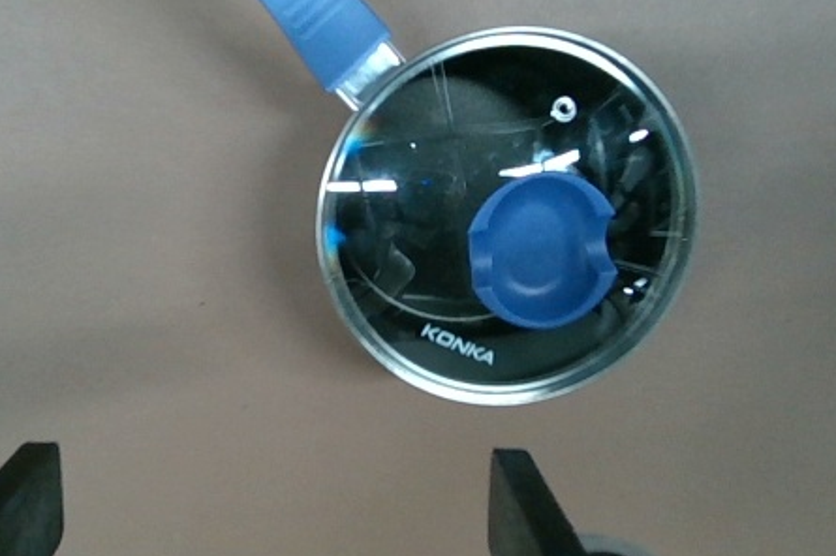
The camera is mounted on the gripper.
If someone said the camera shows the blue knob on the gripper's left, would you agree or disagree? disagree
With a left-right mirroring error, which side of the gripper would the blue knob show up on in the camera image, left or right? left
